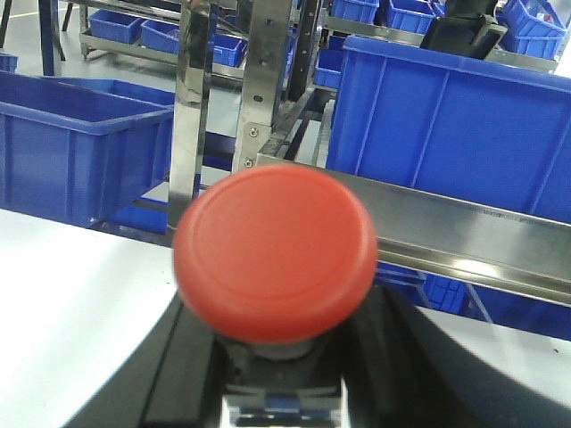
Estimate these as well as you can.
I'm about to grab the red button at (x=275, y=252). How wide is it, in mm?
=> That'd be about 36 millimeters.
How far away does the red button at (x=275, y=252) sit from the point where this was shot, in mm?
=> It's about 76 millimeters away.
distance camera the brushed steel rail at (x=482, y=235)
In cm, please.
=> I'd say 50.7 centimeters.
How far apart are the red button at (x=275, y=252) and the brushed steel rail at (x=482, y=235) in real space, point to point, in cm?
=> Best guess: 48.9 centimeters.
